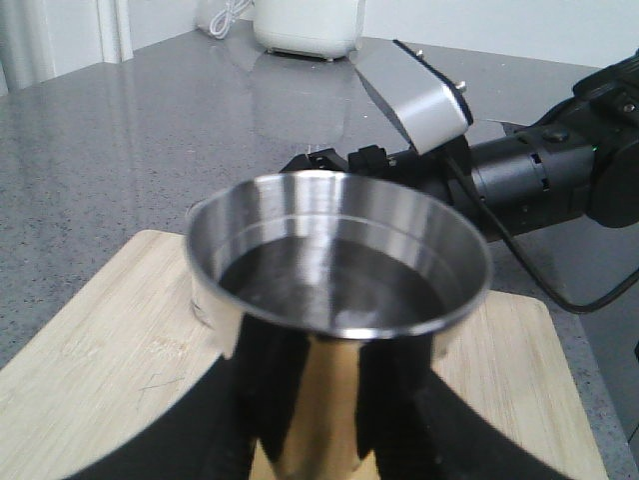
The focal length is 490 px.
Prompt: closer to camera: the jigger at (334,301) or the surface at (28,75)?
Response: It looks like the jigger at (334,301) is nearer.

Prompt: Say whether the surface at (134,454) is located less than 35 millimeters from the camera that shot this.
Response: nope

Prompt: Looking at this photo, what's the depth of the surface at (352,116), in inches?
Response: 26.7 inches, roughly.

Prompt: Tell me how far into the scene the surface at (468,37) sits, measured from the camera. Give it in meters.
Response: About 1.194 meters.

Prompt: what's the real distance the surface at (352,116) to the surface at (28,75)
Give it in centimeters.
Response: 43.5 centimeters or so.

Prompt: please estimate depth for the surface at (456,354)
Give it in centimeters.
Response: Depth: 26.8 centimeters.

